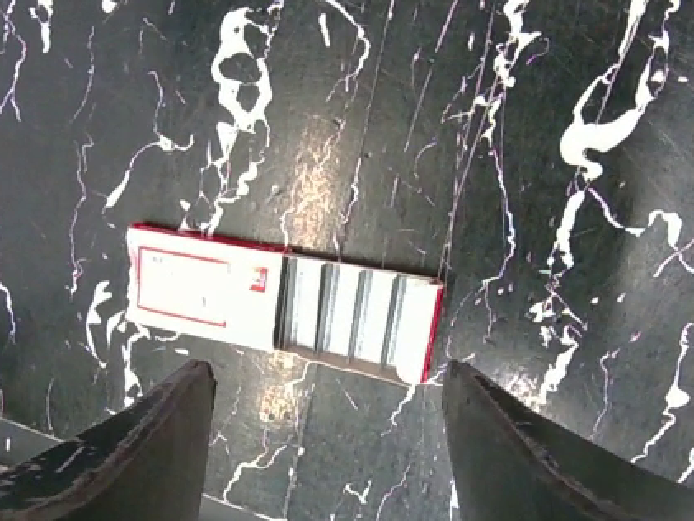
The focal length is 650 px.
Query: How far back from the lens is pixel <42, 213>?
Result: 28.3 centimeters
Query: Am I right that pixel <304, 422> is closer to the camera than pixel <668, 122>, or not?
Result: No
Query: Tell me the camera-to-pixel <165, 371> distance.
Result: 27.7 centimeters
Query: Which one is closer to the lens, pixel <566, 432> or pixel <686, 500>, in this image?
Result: Pixel <686, 500>
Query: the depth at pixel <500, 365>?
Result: 23.5 centimeters
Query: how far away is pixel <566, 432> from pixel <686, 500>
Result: 3.0 centimeters
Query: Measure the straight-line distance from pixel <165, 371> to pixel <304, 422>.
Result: 6.6 centimeters
